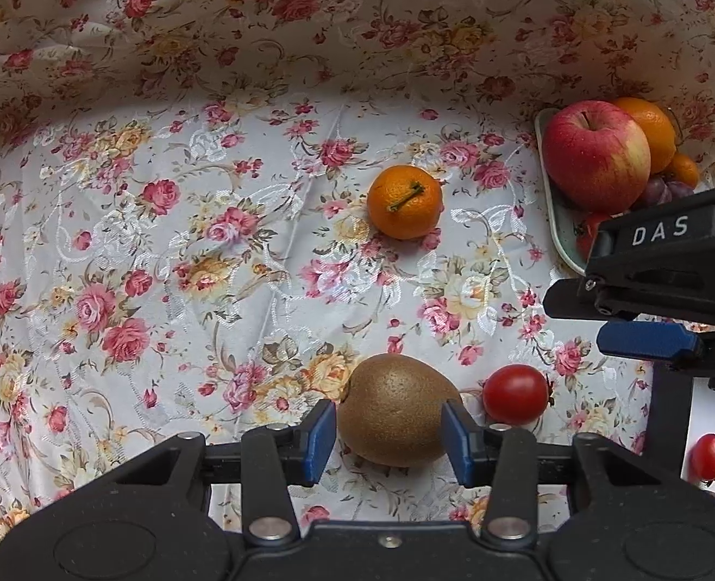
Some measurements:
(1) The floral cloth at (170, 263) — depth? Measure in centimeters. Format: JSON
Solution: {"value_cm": 21.1}
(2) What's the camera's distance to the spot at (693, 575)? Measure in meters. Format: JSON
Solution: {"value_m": 0.033}
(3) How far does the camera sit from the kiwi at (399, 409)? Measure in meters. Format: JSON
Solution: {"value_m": 0.163}
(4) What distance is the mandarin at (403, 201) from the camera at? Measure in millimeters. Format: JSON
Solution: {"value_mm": 206}
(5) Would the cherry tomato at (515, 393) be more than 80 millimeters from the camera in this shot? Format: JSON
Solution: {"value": true}
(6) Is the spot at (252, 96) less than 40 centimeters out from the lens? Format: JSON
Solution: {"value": true}
